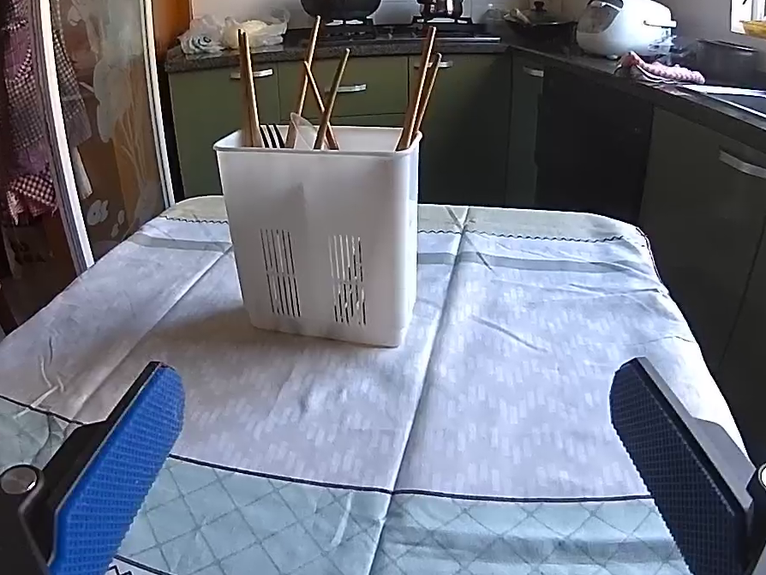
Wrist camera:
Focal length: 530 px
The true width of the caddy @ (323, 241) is 0.140 m.
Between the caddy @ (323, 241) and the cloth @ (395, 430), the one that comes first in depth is the cloth.
